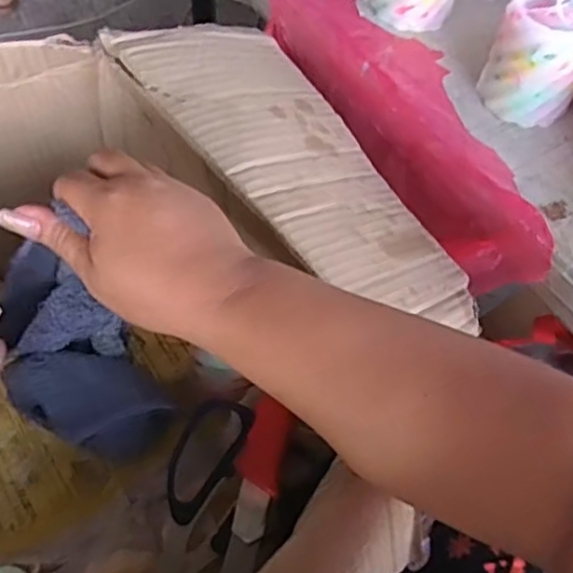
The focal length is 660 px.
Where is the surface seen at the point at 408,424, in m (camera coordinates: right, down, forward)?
(0.055, 0.063, 0.297)

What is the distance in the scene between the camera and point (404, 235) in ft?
1.530

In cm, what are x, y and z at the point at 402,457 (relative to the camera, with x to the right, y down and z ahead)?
(5.4, 7.8, 30.1)

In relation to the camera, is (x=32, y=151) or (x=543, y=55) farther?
(x=32, y=151)

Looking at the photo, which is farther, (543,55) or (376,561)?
(543,55)

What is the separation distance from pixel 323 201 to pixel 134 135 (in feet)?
0.521

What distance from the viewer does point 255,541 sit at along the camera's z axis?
357 mm

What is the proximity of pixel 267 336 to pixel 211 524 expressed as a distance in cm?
13.2

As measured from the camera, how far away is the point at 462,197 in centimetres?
49.1

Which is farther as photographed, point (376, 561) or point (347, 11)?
point (347, 11)

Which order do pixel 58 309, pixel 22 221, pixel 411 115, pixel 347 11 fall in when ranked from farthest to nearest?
pixel 347 11, pixel 411 115, pixel 58 309, pixel 22 221

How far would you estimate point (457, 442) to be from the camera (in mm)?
290

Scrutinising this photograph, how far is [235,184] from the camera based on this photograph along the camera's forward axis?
40.5cm

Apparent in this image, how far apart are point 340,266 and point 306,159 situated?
0.101 metres

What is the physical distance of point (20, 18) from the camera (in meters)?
1.637

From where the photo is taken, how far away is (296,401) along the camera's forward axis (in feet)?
1.029

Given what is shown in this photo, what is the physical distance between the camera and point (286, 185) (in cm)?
42.5

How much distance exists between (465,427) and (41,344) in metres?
0.249

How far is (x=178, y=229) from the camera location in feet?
1.045

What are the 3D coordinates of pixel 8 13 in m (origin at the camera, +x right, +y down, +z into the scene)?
(-0.662, -0.650, 1.636)

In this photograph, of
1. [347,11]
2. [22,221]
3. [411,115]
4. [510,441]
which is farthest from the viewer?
[347,11]

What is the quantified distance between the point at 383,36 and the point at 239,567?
41.2 centimetres

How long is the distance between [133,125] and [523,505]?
0.362 meters
